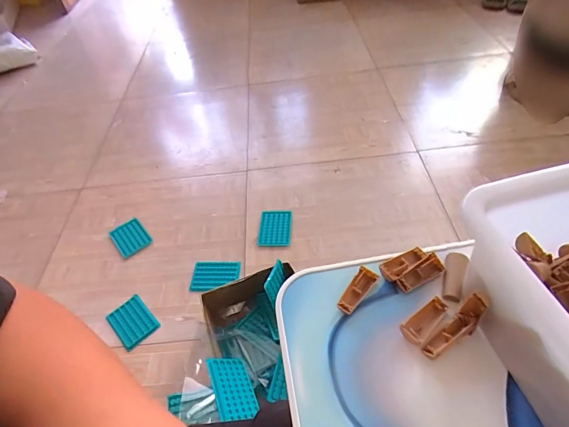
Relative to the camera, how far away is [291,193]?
1171 millimetres

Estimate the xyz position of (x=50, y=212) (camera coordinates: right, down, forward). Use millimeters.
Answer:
(-817, -2, 1256)

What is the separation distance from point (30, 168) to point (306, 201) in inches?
43.86

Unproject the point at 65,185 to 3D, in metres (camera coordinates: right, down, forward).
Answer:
(-0.809, -0.104, 1.327)

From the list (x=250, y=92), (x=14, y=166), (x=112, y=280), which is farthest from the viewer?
(x=250, y=92)

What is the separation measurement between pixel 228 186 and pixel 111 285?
464mm

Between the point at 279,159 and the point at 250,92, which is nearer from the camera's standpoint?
the point at 279,159

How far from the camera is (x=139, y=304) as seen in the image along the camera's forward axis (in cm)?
95.5

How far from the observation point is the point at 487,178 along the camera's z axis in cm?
136.1

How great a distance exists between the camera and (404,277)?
34.8 cm

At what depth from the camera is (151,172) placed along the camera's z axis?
4.300ft

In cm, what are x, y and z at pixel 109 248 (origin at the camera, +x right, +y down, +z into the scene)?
(-53.0, 10.5, 108.6)

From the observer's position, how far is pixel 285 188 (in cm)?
119.3

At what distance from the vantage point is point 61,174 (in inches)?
52.84

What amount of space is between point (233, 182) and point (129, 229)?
0.361 metres

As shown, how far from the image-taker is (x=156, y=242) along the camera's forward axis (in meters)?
1.092

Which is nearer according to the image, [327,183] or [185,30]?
[327,183]

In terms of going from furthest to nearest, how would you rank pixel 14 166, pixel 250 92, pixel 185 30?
pixel 185 30 → pixel 250 92 → pixel 14 166

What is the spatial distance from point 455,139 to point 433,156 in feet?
0.425

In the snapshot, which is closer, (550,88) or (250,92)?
(550,88)

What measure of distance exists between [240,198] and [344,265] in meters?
0.836

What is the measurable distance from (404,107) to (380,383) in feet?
4.979

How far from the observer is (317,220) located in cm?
108.9
